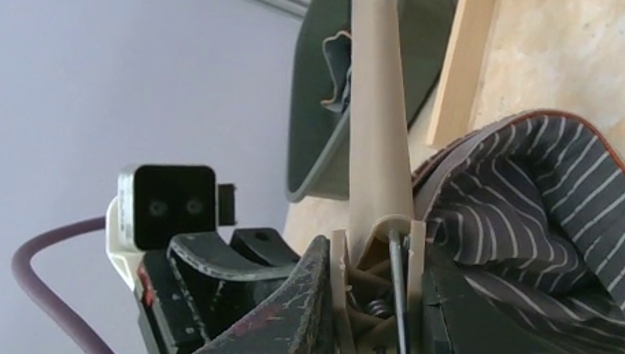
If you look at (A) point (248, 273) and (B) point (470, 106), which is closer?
(A) point (248, 273)

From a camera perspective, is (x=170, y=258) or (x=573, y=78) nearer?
(x=170, y=258)

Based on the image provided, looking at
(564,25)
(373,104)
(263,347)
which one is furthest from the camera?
(564,25)

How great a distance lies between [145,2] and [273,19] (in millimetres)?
188

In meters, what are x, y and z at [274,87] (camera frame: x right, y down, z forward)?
(-0.054, -0.138, 0.933)

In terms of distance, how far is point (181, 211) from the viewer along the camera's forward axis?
30.0cm

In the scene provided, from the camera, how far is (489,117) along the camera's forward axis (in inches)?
15.00

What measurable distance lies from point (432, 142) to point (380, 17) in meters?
0.227

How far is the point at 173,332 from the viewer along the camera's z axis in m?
0.236

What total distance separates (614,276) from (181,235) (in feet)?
0.653

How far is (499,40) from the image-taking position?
39.6 centimetres

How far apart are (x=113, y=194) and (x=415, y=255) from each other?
0.748 metres

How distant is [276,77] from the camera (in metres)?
0.939

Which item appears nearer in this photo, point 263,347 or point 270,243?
point 263,347

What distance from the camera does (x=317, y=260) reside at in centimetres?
12.6

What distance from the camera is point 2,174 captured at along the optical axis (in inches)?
31.02

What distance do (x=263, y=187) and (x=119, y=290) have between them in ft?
0.766

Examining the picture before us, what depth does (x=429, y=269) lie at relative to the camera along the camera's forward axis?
0.388 ft

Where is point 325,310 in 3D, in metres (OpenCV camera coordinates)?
(0.003, 0.024, 0.109)

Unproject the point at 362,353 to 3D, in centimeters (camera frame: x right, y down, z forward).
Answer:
(1.1, 3.9, 13.2)

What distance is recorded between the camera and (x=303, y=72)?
738 mm

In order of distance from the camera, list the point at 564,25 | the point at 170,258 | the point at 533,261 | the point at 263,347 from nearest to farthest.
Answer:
the point at 263,347
the point at 533,261
the point at 170,258
the point at 564,25

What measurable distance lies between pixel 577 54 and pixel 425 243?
225mm
